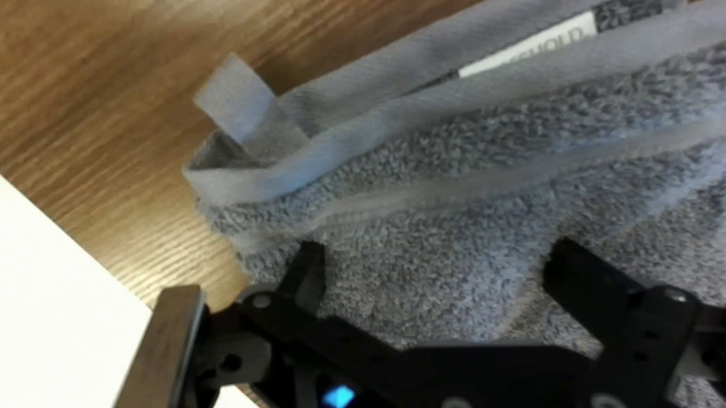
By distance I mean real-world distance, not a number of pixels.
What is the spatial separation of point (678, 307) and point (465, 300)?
2.49 inches

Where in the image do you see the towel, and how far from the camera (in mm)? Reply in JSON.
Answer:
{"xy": [408, 221], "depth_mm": 140}

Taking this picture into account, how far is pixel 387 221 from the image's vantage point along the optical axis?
140 millimetres

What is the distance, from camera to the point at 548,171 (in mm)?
133

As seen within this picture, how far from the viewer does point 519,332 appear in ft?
0.538

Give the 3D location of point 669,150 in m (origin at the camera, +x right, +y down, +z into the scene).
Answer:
(0.093, -0.017, 0.127)

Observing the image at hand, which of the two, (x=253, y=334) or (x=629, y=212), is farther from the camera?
(x=629, y=212)

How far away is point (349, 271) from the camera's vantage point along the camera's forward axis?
15.0cm

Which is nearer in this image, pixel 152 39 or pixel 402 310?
pixel 152 39

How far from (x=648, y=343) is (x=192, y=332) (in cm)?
9.9

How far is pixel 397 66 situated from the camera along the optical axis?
12.2 cm

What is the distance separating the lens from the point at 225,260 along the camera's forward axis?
16.2 cm

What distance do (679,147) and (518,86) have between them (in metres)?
0.054

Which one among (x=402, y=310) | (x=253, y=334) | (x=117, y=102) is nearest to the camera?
(x=253, y=334)

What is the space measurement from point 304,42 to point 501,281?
105 mm

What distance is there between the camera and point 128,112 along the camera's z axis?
136 millimetres

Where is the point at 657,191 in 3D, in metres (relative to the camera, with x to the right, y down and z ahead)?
(0.094, -0.005, 0.133)

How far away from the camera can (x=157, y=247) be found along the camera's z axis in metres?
0.159
